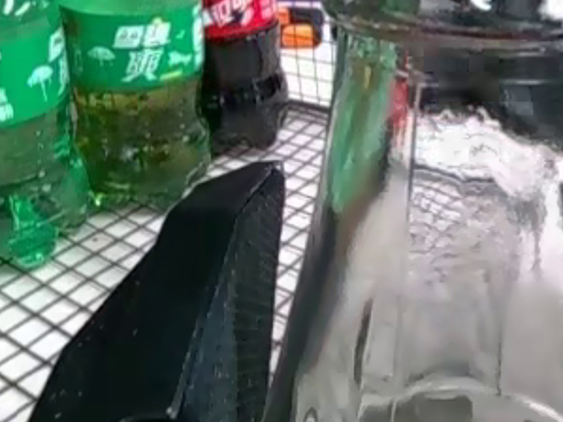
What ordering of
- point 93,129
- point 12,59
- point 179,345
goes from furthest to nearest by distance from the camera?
1. point 93,129
2. point 12,59
3. point 179,345

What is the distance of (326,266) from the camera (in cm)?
7.7

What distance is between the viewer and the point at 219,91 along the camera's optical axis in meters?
0.382

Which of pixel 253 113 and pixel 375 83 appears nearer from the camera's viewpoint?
pixel 375 83

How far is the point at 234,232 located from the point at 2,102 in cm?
22.6

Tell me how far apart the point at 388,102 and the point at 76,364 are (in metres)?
0.037

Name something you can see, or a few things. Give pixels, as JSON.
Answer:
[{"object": "glass", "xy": [479, 247]}]

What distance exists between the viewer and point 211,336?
0.237ft

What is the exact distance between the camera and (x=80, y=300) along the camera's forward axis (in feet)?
1.016

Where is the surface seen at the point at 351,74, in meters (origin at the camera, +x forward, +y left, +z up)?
(0.077, -0.007, 0.014)

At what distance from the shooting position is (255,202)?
88 mm

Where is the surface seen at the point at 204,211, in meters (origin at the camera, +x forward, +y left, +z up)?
(0.084, 0.008, 0.000)

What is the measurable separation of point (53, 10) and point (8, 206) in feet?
0.263

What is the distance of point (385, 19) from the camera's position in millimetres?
69

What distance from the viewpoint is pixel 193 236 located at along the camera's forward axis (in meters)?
0.081

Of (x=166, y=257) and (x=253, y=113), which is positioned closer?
(x=166, y=257)

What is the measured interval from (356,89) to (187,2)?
0.260m

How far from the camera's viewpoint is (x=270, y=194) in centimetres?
9.5
